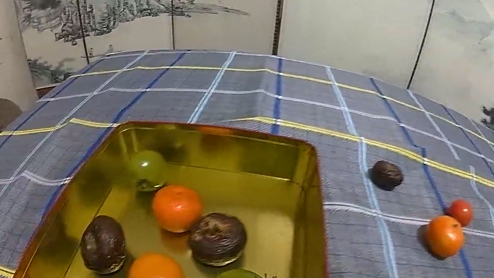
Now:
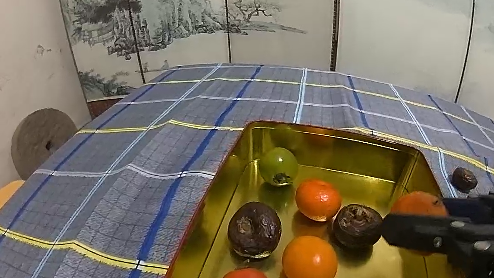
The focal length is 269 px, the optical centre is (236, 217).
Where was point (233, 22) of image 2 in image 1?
[178, 5]
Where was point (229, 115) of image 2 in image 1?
[130, 110]
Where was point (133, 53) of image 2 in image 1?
[79, 39]
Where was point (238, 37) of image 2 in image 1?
[181, 19]
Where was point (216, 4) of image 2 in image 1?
out of view
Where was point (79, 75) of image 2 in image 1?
[28, 62]
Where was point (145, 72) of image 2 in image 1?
[90, 57]
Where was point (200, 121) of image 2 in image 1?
[100, 118]
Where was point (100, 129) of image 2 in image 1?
[17, 131]
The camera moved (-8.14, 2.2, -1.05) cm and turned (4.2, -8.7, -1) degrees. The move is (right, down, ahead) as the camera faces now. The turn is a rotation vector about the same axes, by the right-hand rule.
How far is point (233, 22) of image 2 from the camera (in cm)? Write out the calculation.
Match in image 1: (178, 5)
Lens distortion: too large to triangulate
Depth ≈ 91.4 cm
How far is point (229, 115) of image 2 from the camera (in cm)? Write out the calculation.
Match in image 1: (130, 110)
Lens distortion: too large to triangulate
Depth ≈ 37.0 cm
